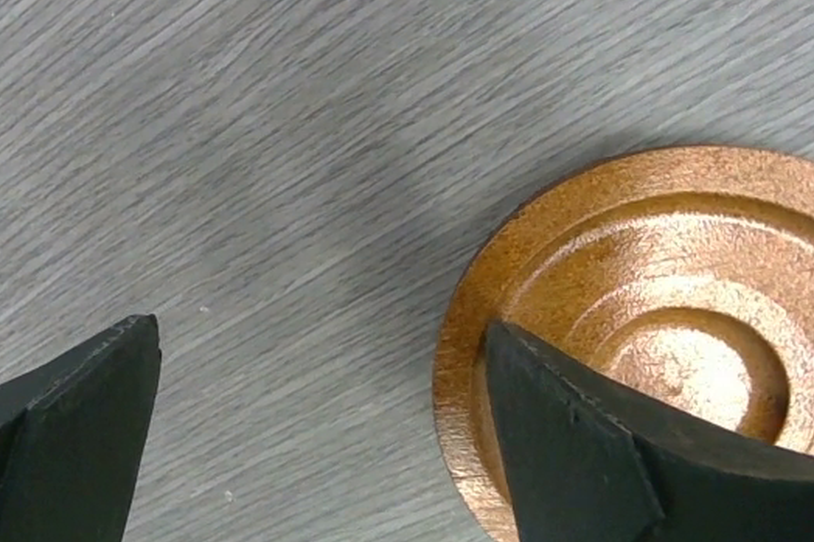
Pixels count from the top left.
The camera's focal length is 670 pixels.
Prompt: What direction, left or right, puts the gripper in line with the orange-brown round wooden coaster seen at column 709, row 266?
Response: right

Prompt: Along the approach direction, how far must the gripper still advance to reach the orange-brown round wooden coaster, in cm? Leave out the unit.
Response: 0.5

